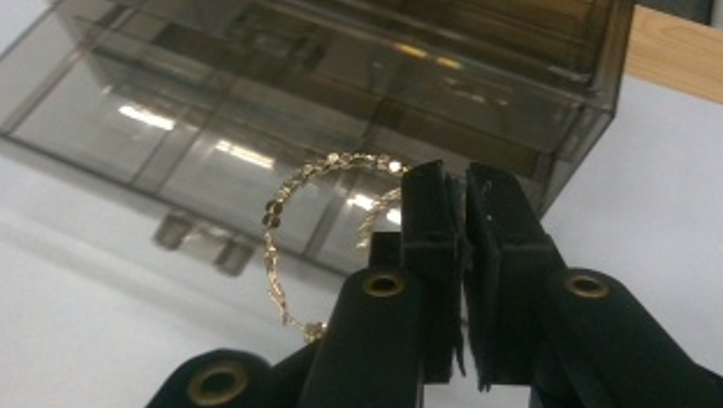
- Need the closer of the spot at 443,144 and the spot at 249,184 to the camera. Tell me briefly.
- Looks like the spot at 443,144.
- Any idea how far the spot at 443,144 is from the spot at 362,24 in centimeters? Answer in a sentence.
- The distance is about 5.8 centimetres.
- The spot at 52,372 is how far from the spot at 249,184 in centimeters? Tell me briefly.
- roughly 11.0 centimetres
- How far does the camera sit from the spot at 559,124 in centimeters? Tell me briefly.
- 16.1 centimetres from the camera.
- Can you see whether the spot at 52,372 or the spot at 561,168 is farther from the camera? Answer in a sentence.
- The more distant is the spot at 52,372.
- How far does the spot at 59,360 lie from the point of view of this shot in centimeters? Tell me briefly.
- Depth: 21.7 centimetres.
- How far away from the viewer does the spot at 362,24 sit in centimeters? Tell me briefly.
- About 16.5 centimetres from the camera.
- Calculate the distance from the spot at 561,168 to the spot at 559,124. Answer in centimeters. Answer in a sentence.
- They're about 2.3 centimetres apart.
